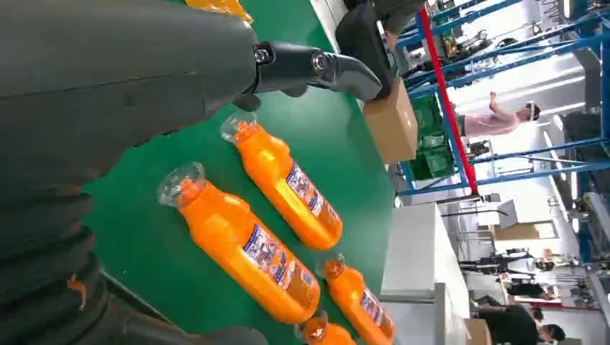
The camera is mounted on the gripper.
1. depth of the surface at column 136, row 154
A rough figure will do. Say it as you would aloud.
Thirty-four centimetres
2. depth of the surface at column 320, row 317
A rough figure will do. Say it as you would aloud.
Fifty-one centimetres
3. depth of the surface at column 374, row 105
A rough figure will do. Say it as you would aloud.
One hundred centimetres
